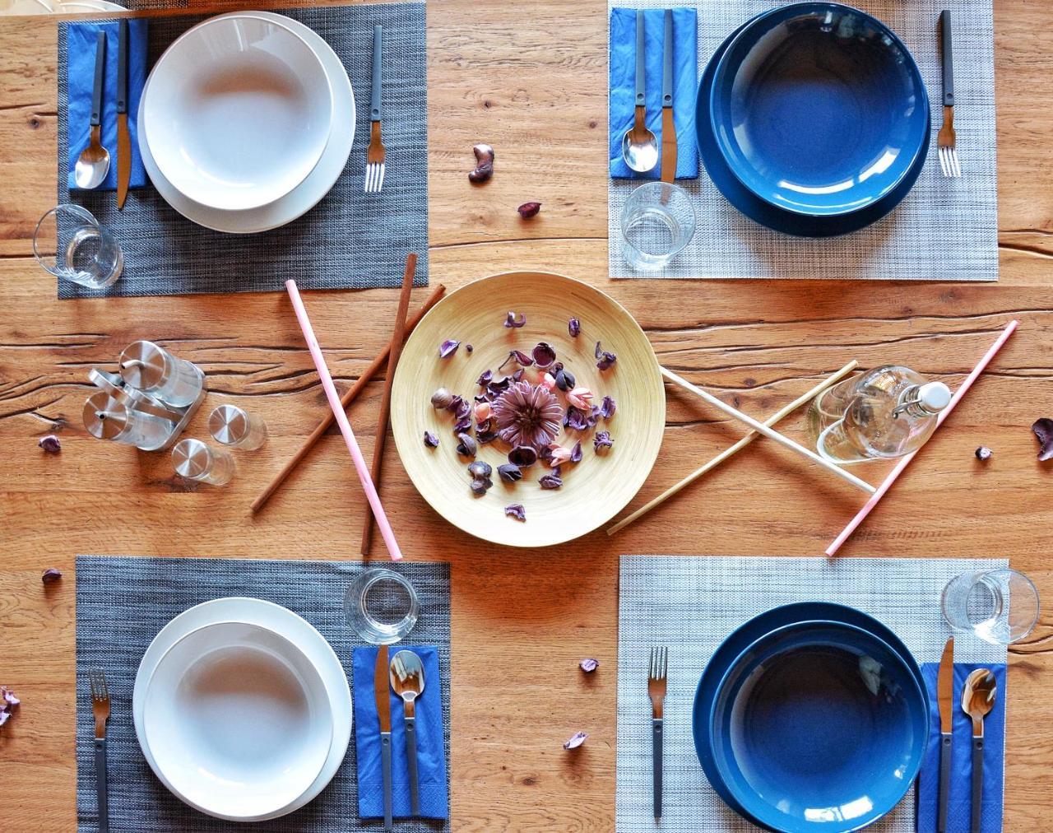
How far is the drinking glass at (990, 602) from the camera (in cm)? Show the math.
Opposite edges: (940, 605), (1039, 605)
Physical span across the view ≈ 15.0 cm
Span in pixels = 1039 - 940 = 99 px
Focal length ≈ 800 px
Depth = focal length × physical span / span in pixels = 800 × 15.0 / 99 = 121.2 cm
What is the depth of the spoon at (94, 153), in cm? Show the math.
Opposite edges: (104, 31), (77, 188)
Physical span across the view ≈ 25.6 cm
Span in pixels = √((104 - 77)² + (188 - 31)²) = 159 px
Depth = focal length × physical span / span in pixels = 800 × 25.6 / 159 = 128.8 cm
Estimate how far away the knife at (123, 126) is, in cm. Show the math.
Opposite edges: (124, 20), (124, 205)
Physical span across the view ≈ 29.6 cm
Span in pixels = 205 - 20 = 185 px
Depth = focal length × physical span / span in pixels = 800 × 29.6 / 185 = 128.0 cm
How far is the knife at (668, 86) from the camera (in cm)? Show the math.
Opposite edges: (671, 10), (668, 183)
Physical span across the view ≈ 26.9 cm
Span in pixels = √((671 - 668)² + (183 - 10)²) = 173 px
Depth = focal length × physical span / span in pixels = 800 × 26.9 / 173 = 124.4 cm
